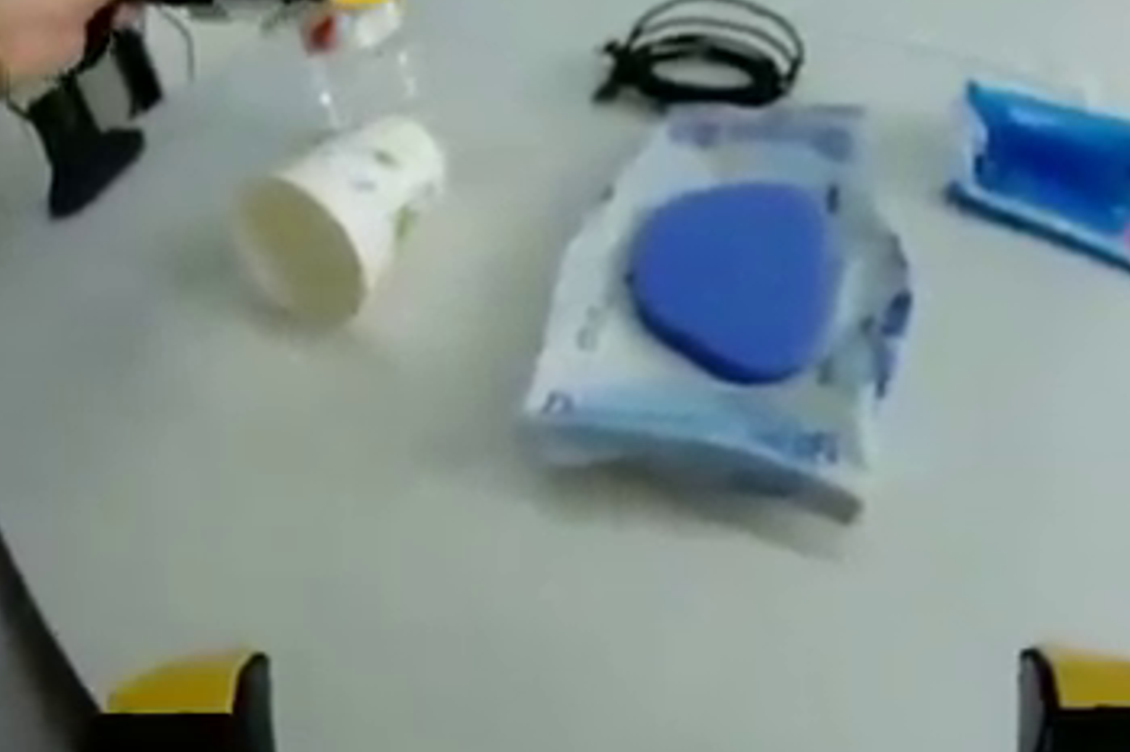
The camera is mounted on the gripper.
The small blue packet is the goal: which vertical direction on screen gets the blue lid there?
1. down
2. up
2
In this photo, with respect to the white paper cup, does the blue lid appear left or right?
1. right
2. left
1
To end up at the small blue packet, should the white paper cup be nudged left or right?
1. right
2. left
1
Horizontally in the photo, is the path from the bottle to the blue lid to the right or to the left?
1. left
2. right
2
